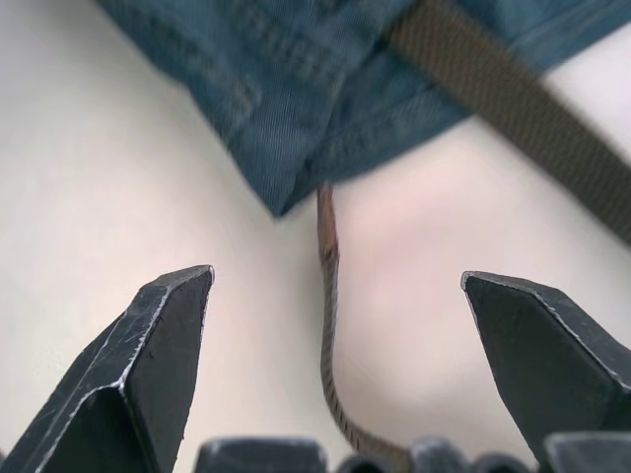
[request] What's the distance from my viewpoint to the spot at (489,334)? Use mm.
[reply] Roughly 94 mm.
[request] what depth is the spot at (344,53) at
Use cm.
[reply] Roughly 15.7 cm.
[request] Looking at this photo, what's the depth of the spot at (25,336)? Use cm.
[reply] Roughly 16.5 cm.
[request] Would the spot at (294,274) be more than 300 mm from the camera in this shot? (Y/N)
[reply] N.
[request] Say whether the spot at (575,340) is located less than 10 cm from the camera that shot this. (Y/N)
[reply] Y.
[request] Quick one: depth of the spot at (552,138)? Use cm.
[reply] Roughly 18.4 cm.
